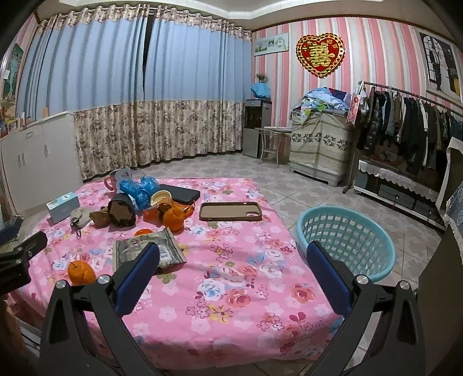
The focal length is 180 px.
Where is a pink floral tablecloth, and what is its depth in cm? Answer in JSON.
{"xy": [231, 289], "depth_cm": 23.4}
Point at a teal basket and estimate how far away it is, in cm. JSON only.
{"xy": [346, 237], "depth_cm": 41.3}
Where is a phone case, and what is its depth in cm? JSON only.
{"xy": [231, 211], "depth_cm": 44.4}
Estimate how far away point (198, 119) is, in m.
2.693
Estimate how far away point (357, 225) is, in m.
0.388
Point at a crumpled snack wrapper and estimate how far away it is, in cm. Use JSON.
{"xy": [131, 248], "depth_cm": 26.8}
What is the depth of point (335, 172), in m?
1.894
